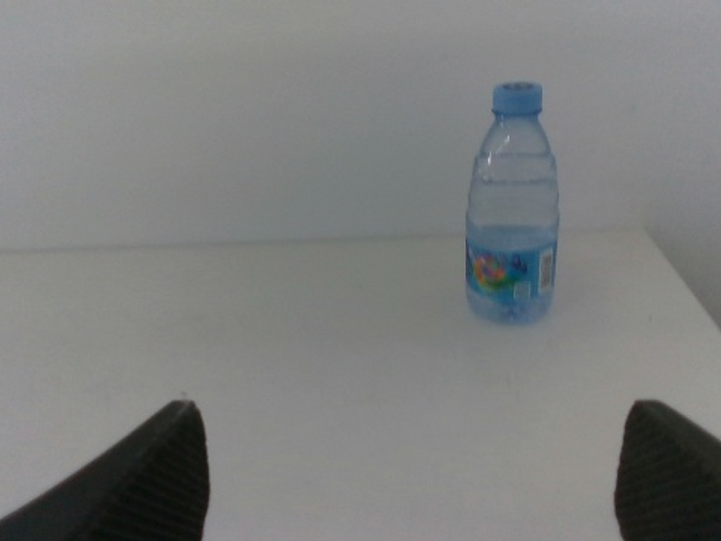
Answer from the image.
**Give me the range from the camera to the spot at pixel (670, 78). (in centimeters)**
Roughly 58.2 centimeters.

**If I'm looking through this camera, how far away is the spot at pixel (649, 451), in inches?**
Its depth is about 4.1 inches.

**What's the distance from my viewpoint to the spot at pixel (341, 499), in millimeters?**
The spot at pixel (341, 499) sits about 359 millimeters away.

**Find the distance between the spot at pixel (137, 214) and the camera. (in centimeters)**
Maybe 66.3 centimeters.

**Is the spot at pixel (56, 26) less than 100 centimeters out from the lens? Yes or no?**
yes

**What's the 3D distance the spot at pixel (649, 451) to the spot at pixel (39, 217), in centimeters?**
About 66.7 centimeters apart.

